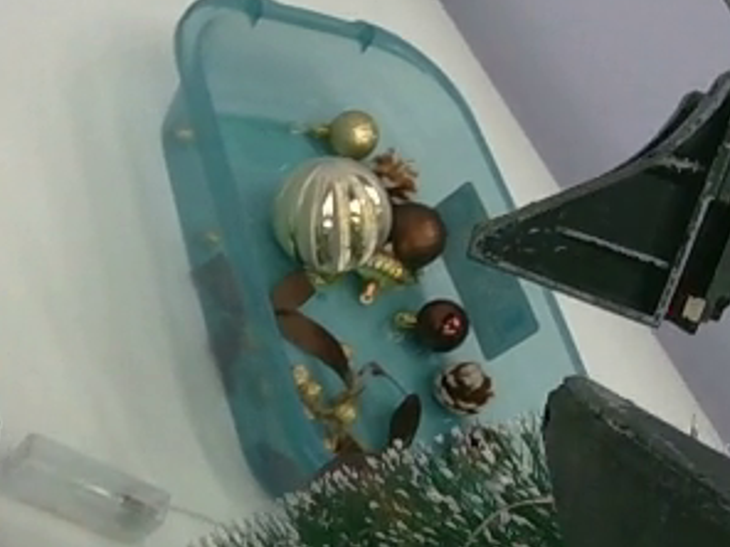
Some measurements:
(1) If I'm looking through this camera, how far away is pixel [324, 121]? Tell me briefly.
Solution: Depth: 73.2cm.
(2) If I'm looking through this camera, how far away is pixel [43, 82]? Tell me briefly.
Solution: Depth: 59.5cm.
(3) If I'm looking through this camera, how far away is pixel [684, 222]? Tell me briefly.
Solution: Depth: 39.0cm.
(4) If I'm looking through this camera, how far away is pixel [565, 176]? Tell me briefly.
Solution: Depth: 98.4cm.
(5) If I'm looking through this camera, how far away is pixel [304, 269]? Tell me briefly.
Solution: Depth: 63.7cm.
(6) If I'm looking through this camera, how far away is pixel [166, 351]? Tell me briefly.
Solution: Depth: 54.8cm.
